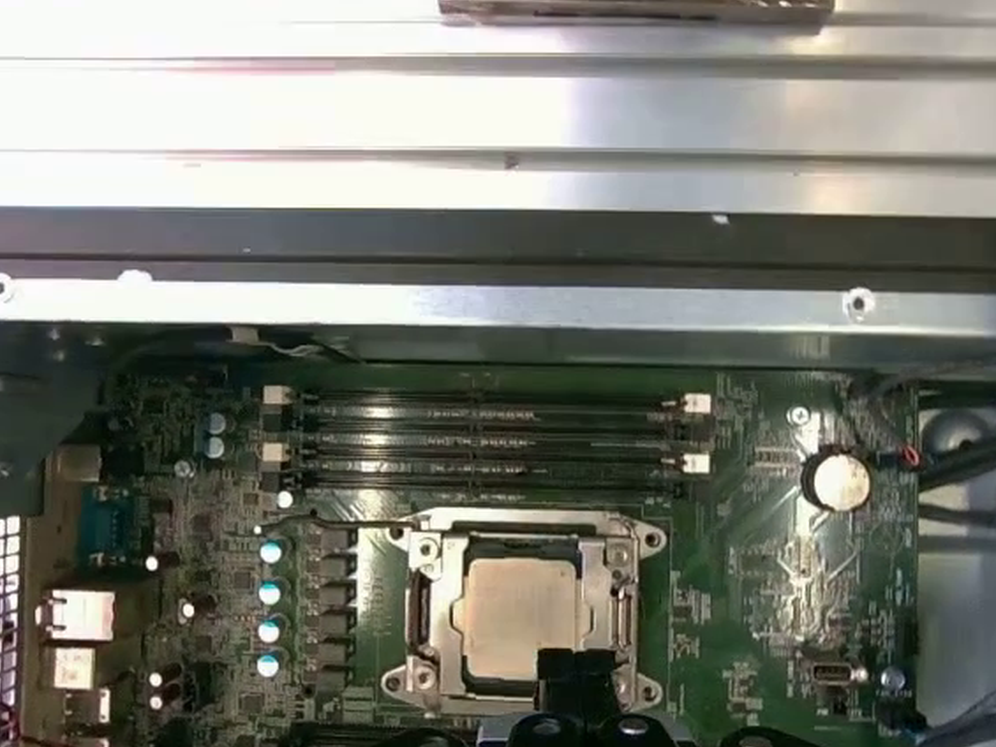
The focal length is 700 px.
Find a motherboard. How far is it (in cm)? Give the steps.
Pixel: (339, 552)
Endpoints: (51, 596), (915, 571)
Span in pixels = √((915 - 51)² + (596 - 571)²) = 864 px
Physical span ≈ 30.2 cm
Distance = focal length × physical span / span in pixels = 700 × 30.2 / 864 = 24.5 cm
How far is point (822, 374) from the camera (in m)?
0.255
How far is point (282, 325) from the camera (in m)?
0.114
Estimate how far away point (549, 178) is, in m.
0.288
